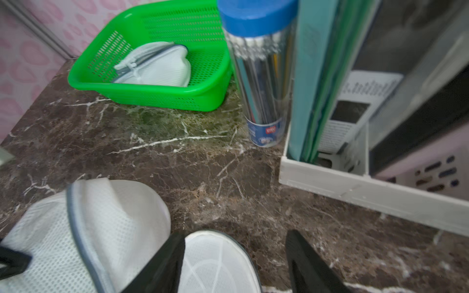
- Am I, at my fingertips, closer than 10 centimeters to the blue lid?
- nope
